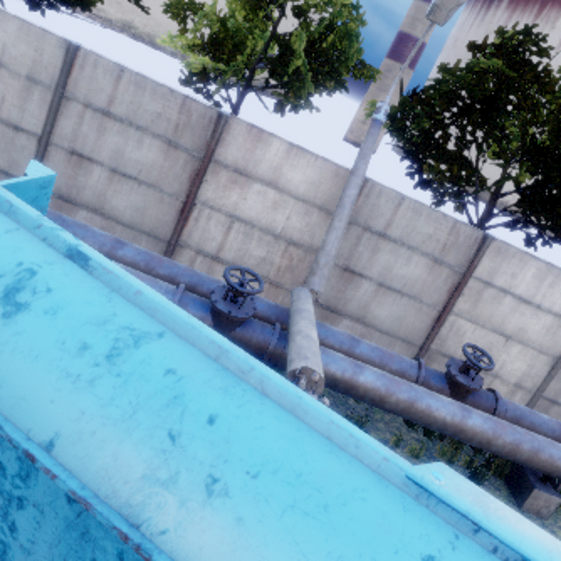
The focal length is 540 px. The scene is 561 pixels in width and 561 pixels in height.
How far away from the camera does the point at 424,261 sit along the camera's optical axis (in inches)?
433

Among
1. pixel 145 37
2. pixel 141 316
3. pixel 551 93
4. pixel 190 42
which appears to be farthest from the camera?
pixel 145 37

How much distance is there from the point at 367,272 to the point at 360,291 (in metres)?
0.43

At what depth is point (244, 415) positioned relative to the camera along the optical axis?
13.0ft

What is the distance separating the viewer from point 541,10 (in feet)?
237

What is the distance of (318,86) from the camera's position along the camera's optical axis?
14.5 metres

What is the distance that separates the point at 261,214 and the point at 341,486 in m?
7.54

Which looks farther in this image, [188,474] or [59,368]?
[59,368]

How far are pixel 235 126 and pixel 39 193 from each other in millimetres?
5029

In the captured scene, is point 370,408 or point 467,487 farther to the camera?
point 370,408

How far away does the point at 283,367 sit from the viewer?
336 inches

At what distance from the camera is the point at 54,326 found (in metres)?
4.17

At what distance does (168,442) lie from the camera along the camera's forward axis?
3.75 metres

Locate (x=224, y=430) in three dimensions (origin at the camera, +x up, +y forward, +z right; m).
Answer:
(-1.03, 3.84, -0.38)

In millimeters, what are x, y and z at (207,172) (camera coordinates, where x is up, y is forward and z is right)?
(2140, 10421, -1402)

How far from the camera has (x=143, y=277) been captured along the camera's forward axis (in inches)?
324

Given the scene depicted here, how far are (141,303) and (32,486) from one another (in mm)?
1484

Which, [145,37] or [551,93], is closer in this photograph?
[551,93]

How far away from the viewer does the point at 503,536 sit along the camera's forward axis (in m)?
3.65

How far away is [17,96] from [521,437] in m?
10.7

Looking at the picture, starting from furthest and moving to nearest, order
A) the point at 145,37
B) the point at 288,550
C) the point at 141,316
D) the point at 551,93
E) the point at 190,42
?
the point at 145,37, the point at 551,93, the point at 190,42, the point at 141,316, the point at 288,550

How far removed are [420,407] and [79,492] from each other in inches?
246

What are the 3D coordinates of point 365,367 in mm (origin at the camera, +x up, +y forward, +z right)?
(-1367, 8744, 1389)
